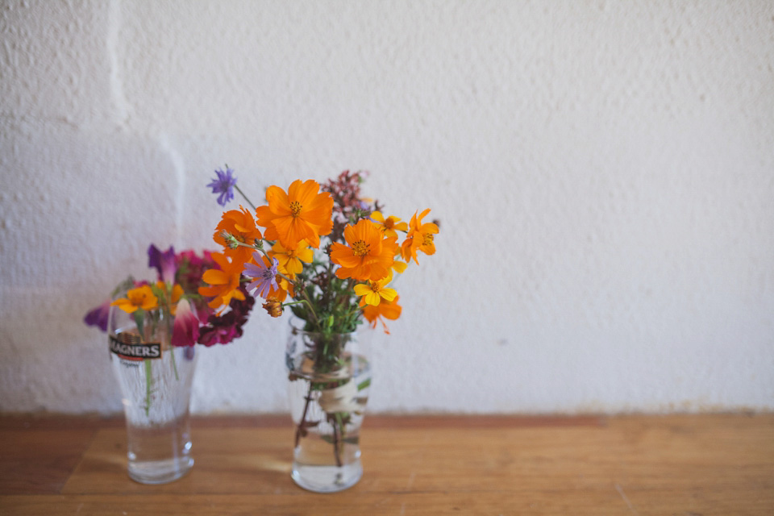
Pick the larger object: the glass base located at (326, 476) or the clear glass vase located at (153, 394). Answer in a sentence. Regardless of how they appear in the image, the bigger of the glass base located at (326, 476) and the clear glass vase located at (153, 394) is the clear glass vase.
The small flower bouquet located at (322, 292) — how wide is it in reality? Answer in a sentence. The real-world width of the small flower bouquet located at (322, 292) is close to 17.9 centimeters.
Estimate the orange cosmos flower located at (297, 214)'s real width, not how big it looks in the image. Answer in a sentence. From the image, the width of the orange cosmos flower located at (297, 214) is estimated at 5.6 centimeters.
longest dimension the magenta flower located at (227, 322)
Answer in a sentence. The object referred to as the magenta flower located at (227, 322) is roughly 5.6 centimeters long.
